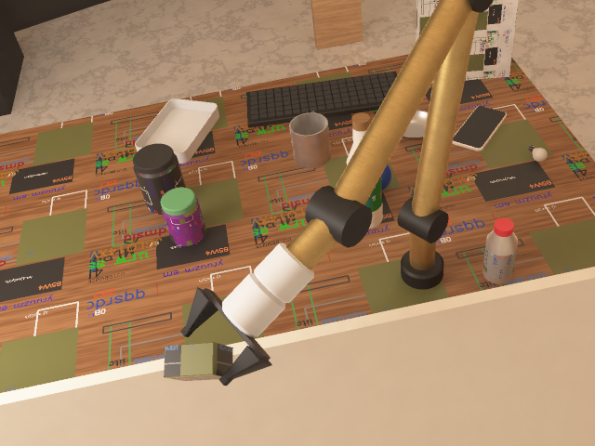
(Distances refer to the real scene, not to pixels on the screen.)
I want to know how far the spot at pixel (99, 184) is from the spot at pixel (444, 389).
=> about 0.83 meters
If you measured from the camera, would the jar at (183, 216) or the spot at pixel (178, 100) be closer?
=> the jar at (183, 216)
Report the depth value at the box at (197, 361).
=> about 0.81 meters
